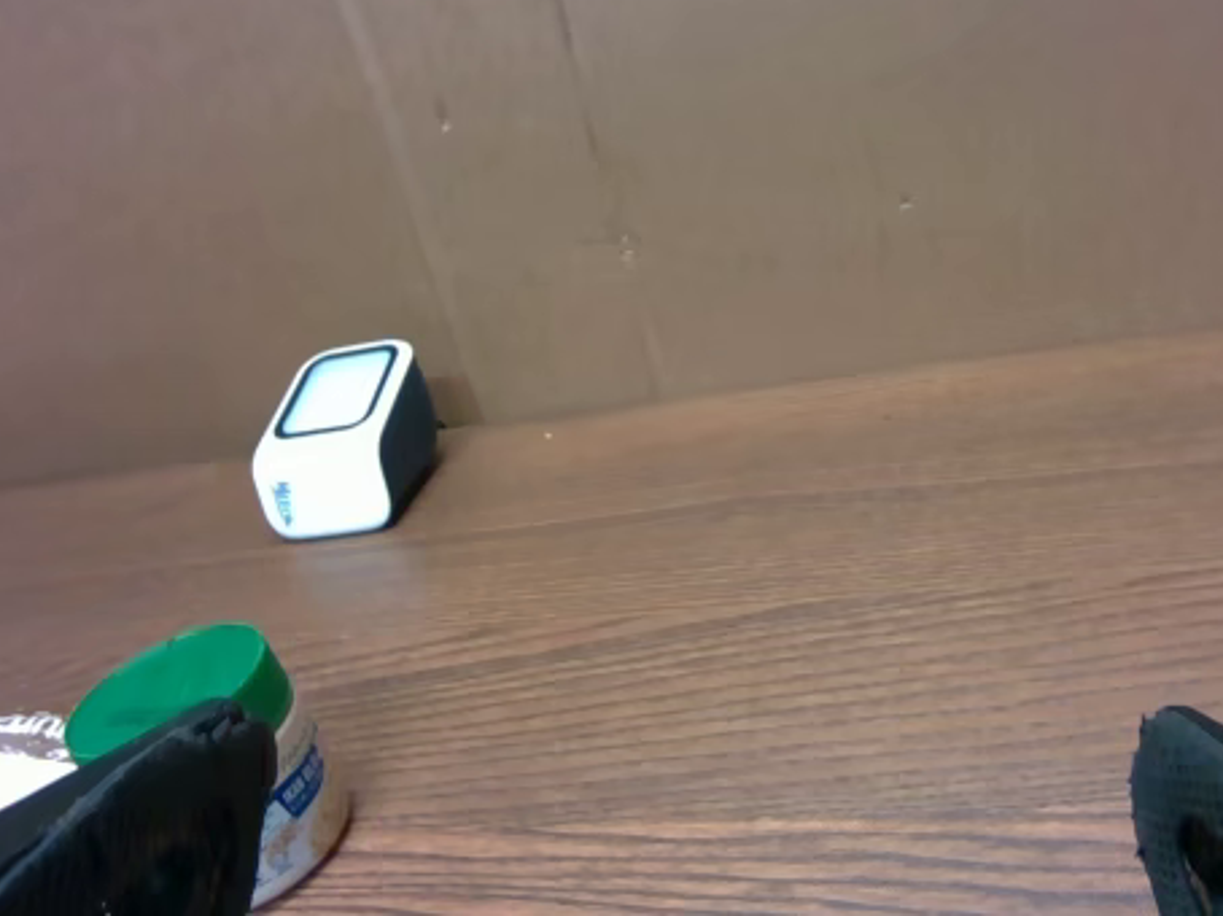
Operator: teleop here, will the white barcode scanner fit between the pads at 8 cm open? Return a boolean.
Robot: false
